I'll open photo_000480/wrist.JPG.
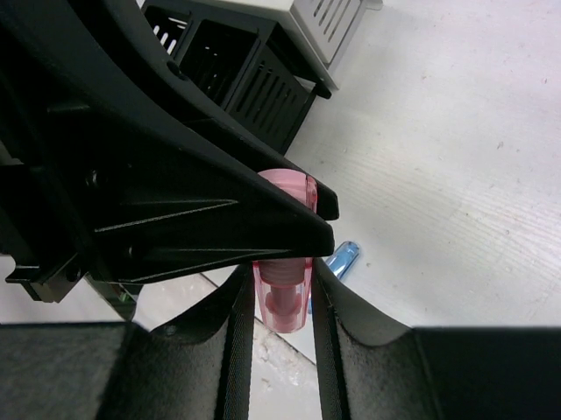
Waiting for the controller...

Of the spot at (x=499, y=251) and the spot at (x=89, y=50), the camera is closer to the spot at (x=89, y=50).
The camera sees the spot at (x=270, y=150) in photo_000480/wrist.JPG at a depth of 12.8 centimeters.
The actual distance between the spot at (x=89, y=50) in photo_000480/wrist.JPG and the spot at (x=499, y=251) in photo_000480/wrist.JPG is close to 31.7 centimeters.
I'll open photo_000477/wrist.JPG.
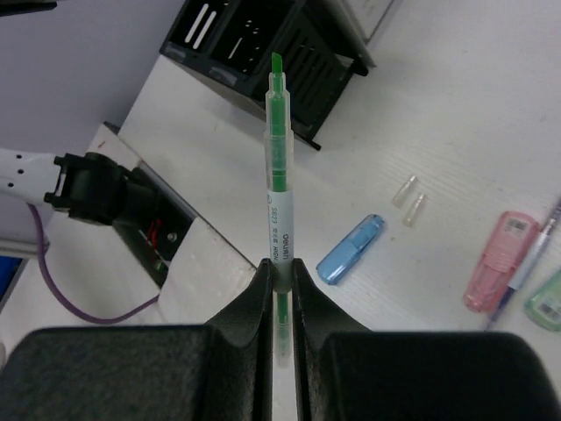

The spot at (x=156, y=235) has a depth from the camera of 51.0 centimeters.
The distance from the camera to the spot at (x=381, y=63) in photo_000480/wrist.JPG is 37.2 centimeters.
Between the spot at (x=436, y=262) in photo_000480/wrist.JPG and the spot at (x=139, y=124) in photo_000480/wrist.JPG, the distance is 28.8 centimeters.
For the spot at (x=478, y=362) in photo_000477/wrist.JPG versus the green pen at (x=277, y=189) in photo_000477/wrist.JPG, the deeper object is the green pen at (x=277, y=189) in photo_000477/wrist.JPG.
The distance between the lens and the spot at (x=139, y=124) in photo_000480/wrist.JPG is 9.6 centimeters.
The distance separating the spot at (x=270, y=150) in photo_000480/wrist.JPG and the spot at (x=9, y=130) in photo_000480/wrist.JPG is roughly 7.8 centimeters.
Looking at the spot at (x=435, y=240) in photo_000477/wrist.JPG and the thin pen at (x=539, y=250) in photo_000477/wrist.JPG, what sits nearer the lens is the thin pen at (x=539, y=250) in photo_000477/wrist.JPG.
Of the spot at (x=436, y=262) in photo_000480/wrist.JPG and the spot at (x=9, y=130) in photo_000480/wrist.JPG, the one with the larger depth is the spot at (x=436, y=262) in photo_000480/wrist.JPG.
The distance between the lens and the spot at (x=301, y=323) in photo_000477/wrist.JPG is 8.0 centimeters.
